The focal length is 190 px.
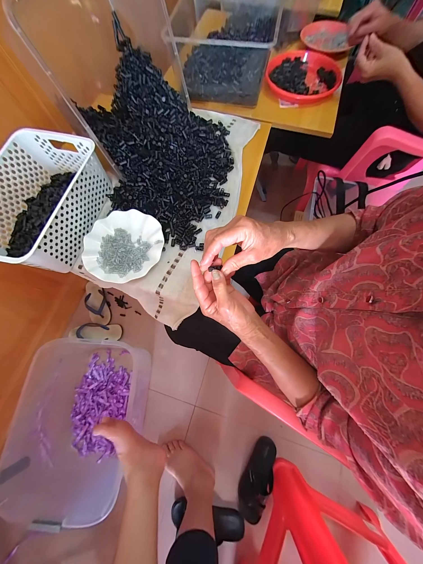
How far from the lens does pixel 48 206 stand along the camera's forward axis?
432 millimetres

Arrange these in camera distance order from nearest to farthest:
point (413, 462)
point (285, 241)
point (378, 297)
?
point (413, 462), point (378, 297), point (285, 241)

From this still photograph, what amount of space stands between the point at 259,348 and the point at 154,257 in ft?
0.973

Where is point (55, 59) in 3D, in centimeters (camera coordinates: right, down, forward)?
(-51.8, -73.7, 63.1)

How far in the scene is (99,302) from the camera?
90.0cm

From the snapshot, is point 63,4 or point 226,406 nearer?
point 63,4

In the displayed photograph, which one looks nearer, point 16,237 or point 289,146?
point 16,237

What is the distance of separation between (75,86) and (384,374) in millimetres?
1183

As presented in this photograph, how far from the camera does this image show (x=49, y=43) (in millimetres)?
591

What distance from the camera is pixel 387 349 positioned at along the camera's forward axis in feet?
0.686

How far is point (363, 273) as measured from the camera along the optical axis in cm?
26.6

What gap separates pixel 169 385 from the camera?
83.3 centimetres

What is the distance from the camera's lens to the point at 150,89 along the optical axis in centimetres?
47.9

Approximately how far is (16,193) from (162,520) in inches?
44.63

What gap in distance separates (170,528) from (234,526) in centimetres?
22.0

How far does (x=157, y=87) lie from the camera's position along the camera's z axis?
483 millimetres

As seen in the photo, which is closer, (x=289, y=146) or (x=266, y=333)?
(x=266, y=333)

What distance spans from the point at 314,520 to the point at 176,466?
441 millimetres

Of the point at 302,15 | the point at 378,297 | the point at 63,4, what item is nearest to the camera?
the point at 378,297

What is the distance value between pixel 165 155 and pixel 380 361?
0.584m

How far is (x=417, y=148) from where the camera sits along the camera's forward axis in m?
0.566

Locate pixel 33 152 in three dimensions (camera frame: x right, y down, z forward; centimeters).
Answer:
(-43.5, -31.7, 46.5)

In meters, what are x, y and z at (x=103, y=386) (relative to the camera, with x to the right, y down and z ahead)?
(-0.448, 0.432, 0.789)
